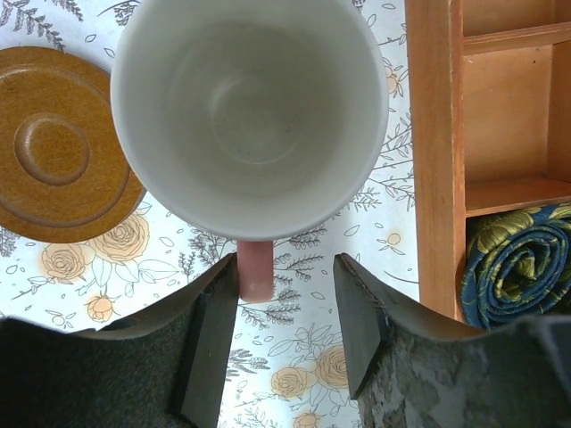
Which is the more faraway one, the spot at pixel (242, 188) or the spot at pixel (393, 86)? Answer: The spot at pixel (393, 86)
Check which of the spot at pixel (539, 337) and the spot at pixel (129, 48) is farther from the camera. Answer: The spot at pixel (129, 48)
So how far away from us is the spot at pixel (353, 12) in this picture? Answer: 10.1cm
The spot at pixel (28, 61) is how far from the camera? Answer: 18.2cm
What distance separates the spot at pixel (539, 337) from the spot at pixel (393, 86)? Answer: 20.3cm
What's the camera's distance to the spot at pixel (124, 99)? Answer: 10.0cm
